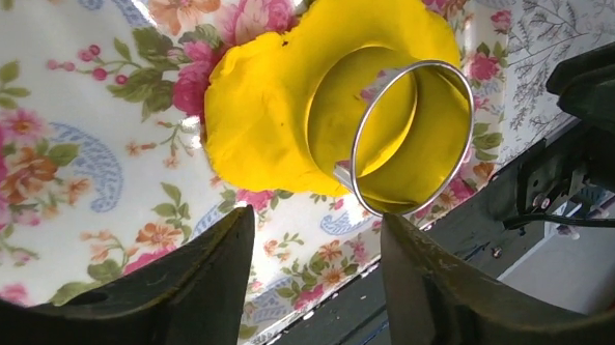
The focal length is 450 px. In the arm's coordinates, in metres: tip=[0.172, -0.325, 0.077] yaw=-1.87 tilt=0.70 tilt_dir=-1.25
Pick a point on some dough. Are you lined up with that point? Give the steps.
Dough: at (261, 112)
Spot straight below the gripper: (245, 161)
Error right in the picture ≈ 0.008 m
Error up in the picture ≈ 0.021 m
Picture right, in the arm's axes = (cos(yaw), sin(yaw)) = (cos(-1.87), sin(-1.87)) = (-0.295, -0.956)
Picture up, in the arm's axes = (-sin(yaw), cos(yaw)) = (0.956, -0.295)
Move = error right * picture right + error up * picture up = 0.008 * (-0.295, -0.956) + 0.021 * (0.956, -0.295) = (0.018, -0.014) m
Goal = tip + move = (0.172, -0.325) + (0.018, -0.014) = (0.190, -0.339) m
Distance to move = sqrt(0.018^2 + (-0.014)^2) = 0.023 m
Lined up (within 0.02 m)? 0.023 >= 0.02, so no
